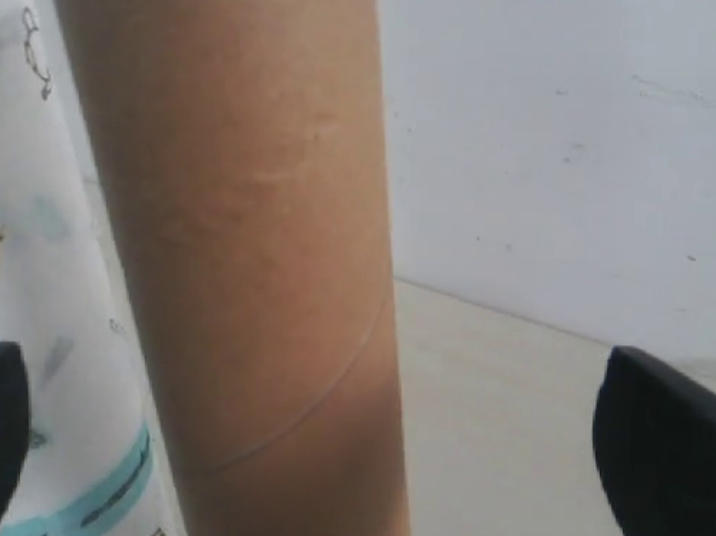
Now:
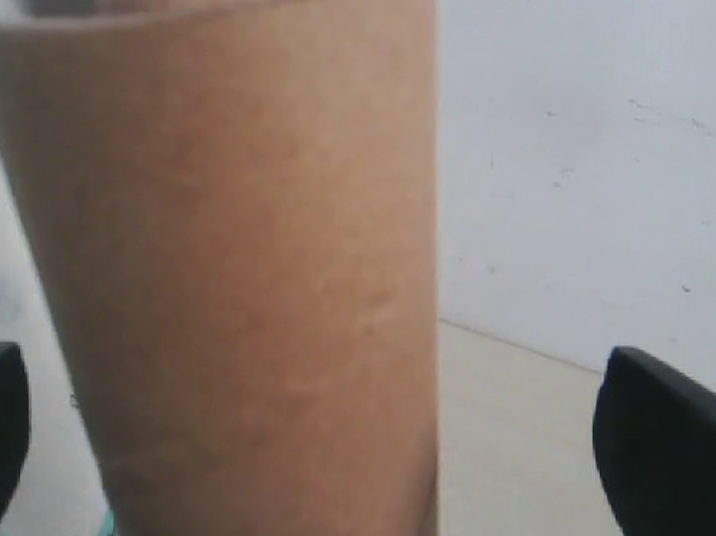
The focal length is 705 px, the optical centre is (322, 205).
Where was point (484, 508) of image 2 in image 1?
[492, 464]
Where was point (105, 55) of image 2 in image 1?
out of view
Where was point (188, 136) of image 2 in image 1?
out of view
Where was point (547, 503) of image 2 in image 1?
[552, 461]
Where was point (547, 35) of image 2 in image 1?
[554, 20]
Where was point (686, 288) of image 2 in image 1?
[691, 262]
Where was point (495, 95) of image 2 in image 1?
[507, 79]
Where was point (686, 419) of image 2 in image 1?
on the gripper
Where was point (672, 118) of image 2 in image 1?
[671, 95]
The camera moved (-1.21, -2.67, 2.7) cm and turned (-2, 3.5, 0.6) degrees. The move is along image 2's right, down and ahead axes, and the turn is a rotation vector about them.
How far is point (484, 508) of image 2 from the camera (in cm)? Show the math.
Match in image 1: (492, 464)
Lens distortion: small
With the camera's turn undone = (492, 464) rotated by (2, -3.5, -0.6) degrees = (448, 432)
Parallax in y = 432 − 508 = -76 px
Pixels from centre = 432 − 205 = 227 px
Depth = (focal length × move down − pixels from centre × move ahead) / parallax = (705 × (-2.67) − 227 × 2.7) / (-76) = (-1882.35 − 612.9) / (-76) = -2495.25 / (-76) = 32.8 cm
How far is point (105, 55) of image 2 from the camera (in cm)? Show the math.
Match in image 1: out of view, so can't triangulate
Depth by eye ≈ 5.8 cm
